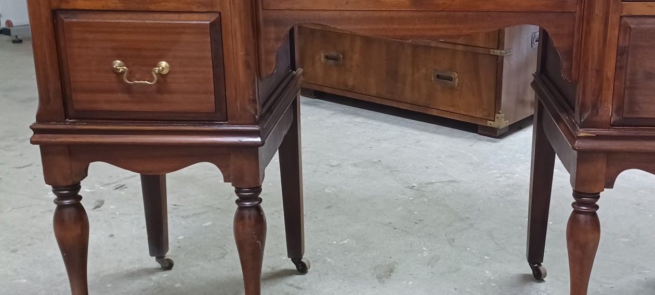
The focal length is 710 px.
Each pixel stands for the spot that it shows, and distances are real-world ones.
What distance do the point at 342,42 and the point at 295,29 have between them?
66.5 inches

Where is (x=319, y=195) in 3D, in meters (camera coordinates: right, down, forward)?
(-0.02, 0.15, 2.30)

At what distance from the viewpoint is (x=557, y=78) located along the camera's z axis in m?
1.49

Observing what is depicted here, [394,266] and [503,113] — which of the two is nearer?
[394,266]

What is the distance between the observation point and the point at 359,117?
10.6 ft

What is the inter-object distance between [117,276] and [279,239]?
0.43 m

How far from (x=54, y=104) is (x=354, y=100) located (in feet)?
7.55

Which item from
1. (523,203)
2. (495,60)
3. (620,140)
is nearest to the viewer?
(620,140)

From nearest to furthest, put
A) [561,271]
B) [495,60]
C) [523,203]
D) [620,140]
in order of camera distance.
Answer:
[620,140] → [561,271] → [523,203] → [495,60]

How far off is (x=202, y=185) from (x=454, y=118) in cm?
116

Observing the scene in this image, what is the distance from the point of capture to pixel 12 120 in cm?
318

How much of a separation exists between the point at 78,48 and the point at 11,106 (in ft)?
7.93

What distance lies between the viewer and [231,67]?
3.95 feet

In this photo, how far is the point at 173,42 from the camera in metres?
1.20

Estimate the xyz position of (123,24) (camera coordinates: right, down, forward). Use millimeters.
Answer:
(-331, -202, 1197)

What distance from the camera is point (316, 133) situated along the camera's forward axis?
117 inches

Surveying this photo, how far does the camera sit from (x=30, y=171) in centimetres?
257

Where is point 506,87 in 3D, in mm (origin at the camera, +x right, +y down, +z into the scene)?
(729, -243, 2842)

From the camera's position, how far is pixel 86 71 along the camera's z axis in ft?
4.03

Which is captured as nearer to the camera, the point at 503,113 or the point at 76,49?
the point at 76,49

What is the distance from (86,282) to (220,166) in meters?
0.39

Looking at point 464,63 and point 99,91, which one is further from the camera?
point 464,63

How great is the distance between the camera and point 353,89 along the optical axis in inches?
132
